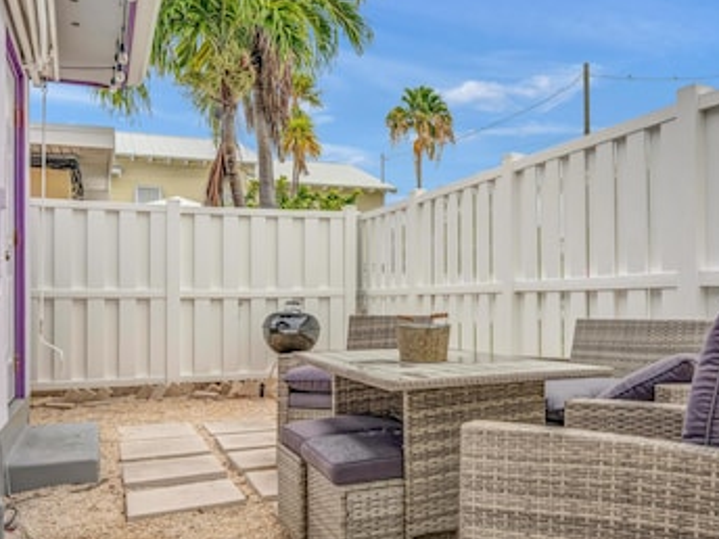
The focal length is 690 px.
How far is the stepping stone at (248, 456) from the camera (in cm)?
432.0
